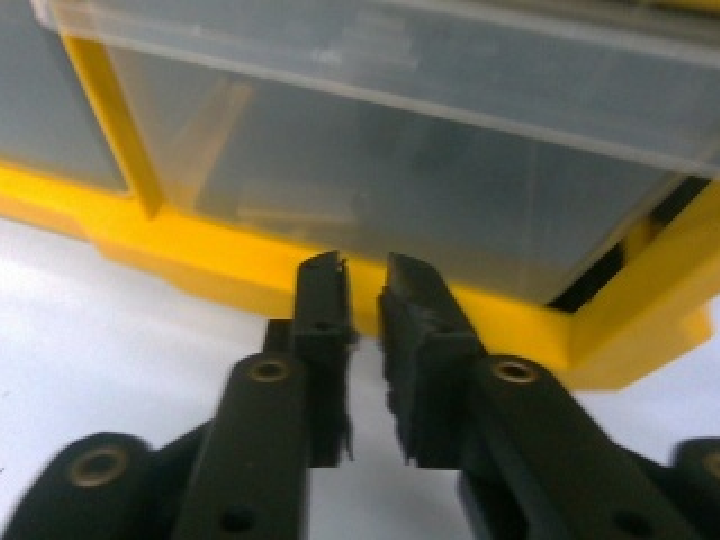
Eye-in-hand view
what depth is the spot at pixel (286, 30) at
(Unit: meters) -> 0.072 meters
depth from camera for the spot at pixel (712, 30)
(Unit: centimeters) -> 6.6 centimeters
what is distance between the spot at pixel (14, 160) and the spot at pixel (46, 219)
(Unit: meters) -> 0.019 meters
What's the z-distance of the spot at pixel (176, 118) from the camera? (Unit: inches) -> 4.1 inches
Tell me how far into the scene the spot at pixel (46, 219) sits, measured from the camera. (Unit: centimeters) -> 14.6 centimeters
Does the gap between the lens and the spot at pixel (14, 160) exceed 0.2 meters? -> No
